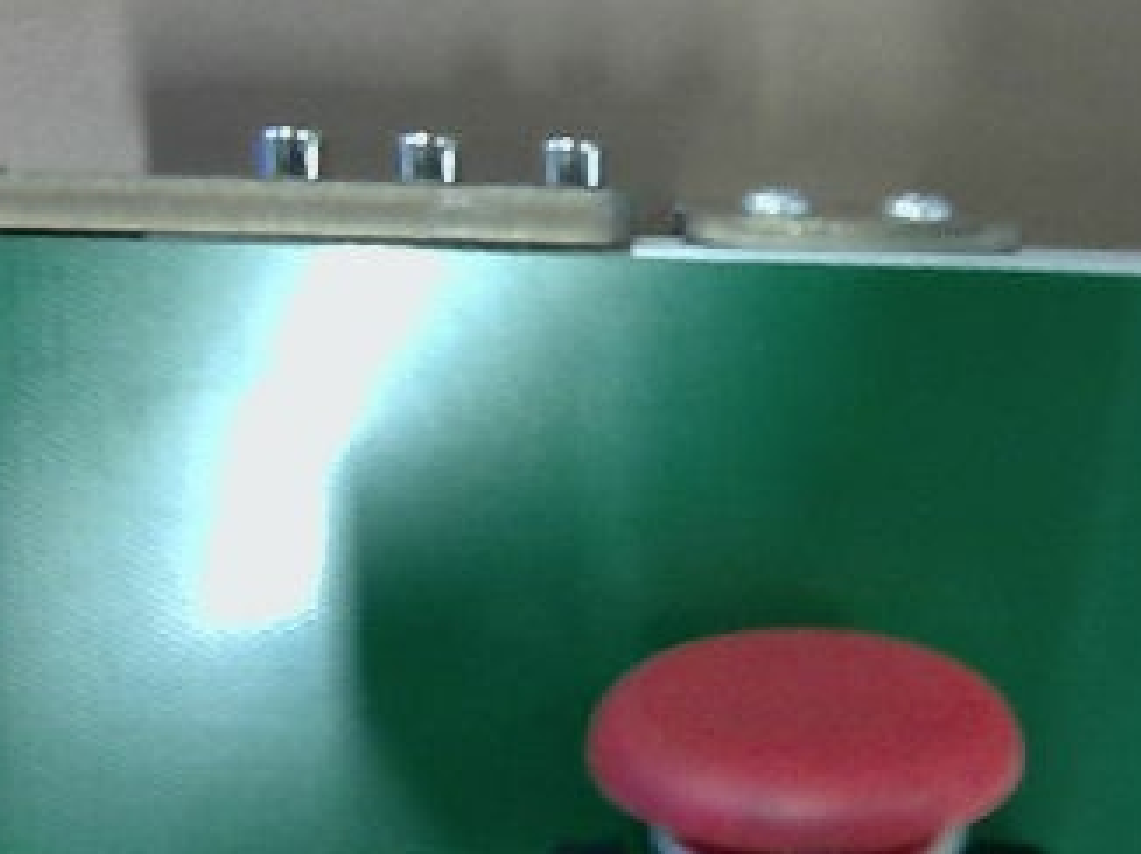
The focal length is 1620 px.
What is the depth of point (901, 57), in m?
0.227
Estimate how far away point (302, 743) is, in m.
0.168
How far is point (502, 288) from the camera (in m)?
0.161
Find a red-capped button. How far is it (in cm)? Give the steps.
Location: (806, 754)
Opposite edges: (589, 741), (1019, 764)
Span in pixels = sqrt((1019 - 589)^2 + (764 - 741)^2) = 431 px
True span ≈ 3.9 cm
Depth = focal length * true span / span in pixels = 1620 * 3.9 / 431 = 14.7 cm
